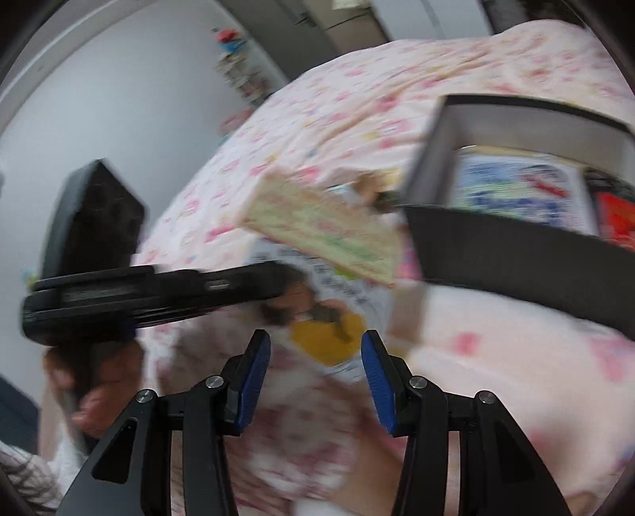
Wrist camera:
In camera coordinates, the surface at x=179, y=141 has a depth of 176 cm.
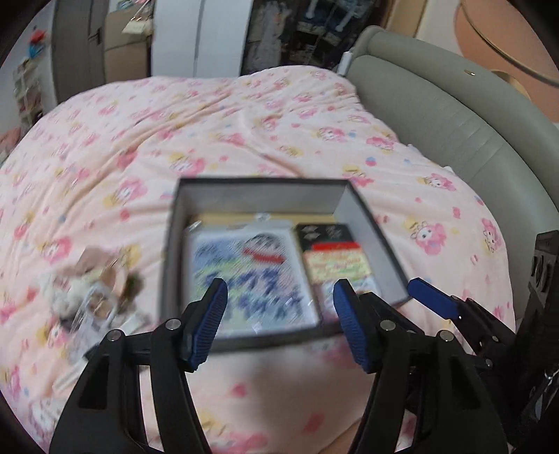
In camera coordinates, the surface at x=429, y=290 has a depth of 15 cm.
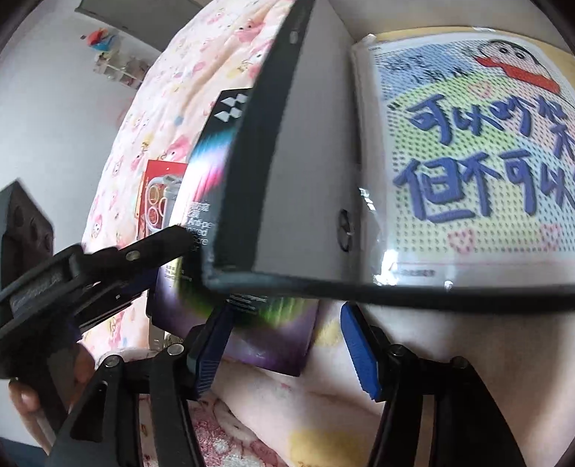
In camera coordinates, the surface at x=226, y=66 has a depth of 31 cm.
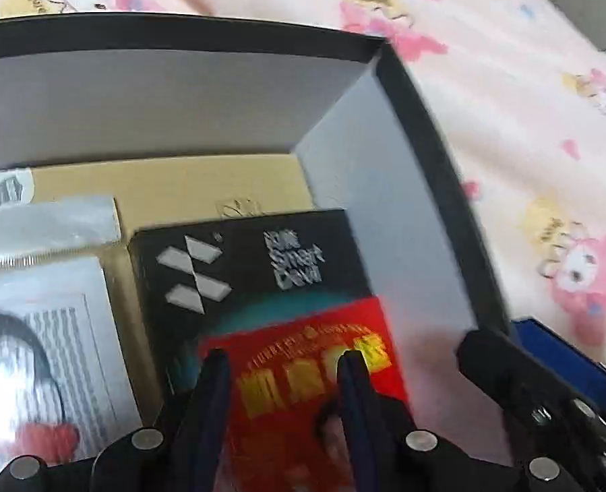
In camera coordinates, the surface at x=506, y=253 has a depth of 21 cm.
